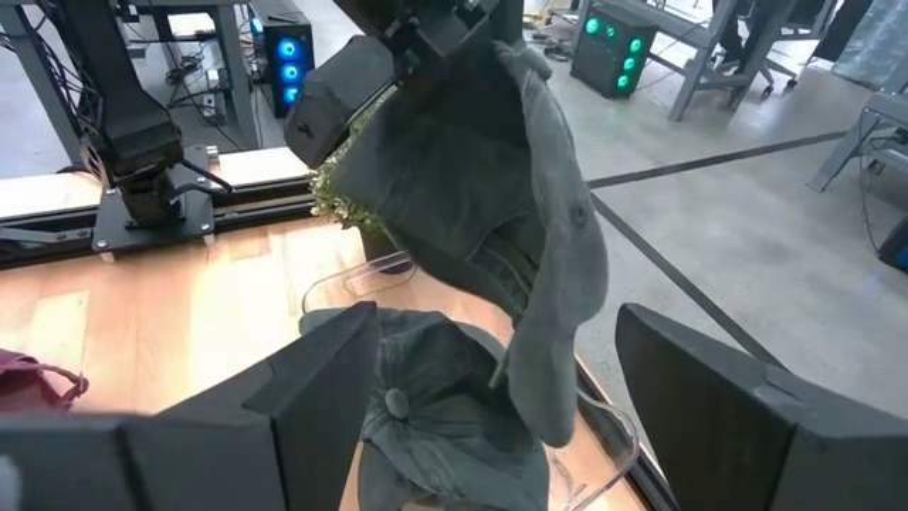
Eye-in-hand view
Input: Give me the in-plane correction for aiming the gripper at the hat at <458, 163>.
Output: 7 mm left, 15 mm up
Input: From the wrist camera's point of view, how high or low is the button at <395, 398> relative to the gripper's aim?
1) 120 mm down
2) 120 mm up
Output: 1)
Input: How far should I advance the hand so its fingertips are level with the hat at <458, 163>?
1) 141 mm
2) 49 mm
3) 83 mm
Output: 1)
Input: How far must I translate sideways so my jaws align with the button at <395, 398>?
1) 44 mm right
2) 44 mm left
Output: 2)
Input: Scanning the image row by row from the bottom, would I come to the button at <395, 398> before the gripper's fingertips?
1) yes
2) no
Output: 1)
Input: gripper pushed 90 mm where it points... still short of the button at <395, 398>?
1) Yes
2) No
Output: 1)
